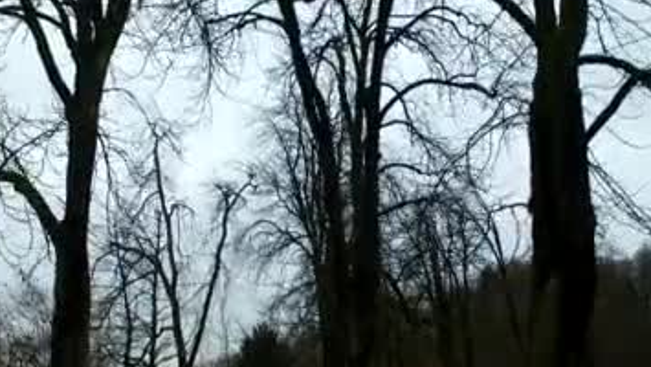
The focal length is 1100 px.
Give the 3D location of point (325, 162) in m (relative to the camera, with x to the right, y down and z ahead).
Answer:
(0.00, -0.57, 29.92)

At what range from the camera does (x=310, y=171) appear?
42555 millimetres

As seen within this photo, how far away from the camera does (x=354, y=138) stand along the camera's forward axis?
29667mm

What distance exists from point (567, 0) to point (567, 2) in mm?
29

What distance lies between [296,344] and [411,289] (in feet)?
43.6

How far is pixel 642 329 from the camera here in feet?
238

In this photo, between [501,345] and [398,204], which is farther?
[501,345]

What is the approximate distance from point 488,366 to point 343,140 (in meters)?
46.5

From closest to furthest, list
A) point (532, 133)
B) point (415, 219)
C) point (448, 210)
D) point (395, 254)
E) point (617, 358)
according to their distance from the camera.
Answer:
point (532, 133) < point (448, 210) < point (415, 219) < point (395, 254) < point (617, 358)

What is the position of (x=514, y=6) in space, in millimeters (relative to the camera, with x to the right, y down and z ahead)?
(2367, -2215, 13864)

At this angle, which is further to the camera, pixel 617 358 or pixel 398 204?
pixel 617 358

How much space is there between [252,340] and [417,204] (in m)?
50.1

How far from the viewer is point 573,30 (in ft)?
41.0

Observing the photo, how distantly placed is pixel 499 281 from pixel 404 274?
17.2 m

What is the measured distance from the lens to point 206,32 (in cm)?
1591

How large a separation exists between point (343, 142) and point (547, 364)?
69.5 feet

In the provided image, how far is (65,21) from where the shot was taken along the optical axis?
20487 mm

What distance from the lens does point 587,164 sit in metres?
13.1

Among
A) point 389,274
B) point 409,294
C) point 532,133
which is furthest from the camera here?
point 409,294

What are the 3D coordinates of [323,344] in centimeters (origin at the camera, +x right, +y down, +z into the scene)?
(-9, 768, 5268)

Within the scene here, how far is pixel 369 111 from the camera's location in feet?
95.5

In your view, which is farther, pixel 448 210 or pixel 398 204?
pixel 398 204

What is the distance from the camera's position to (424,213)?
26.0 metres
